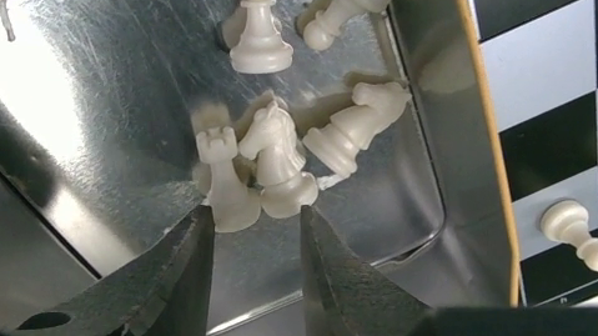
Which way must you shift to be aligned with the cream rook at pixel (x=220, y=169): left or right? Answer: left
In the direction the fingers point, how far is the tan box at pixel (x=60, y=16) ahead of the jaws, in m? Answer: 0.025m
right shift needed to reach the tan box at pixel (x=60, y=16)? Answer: nope
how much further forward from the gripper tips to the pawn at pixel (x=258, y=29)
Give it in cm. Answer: 2.6cm
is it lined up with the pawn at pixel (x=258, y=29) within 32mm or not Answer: nope
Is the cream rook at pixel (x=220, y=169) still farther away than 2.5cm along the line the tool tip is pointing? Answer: nope
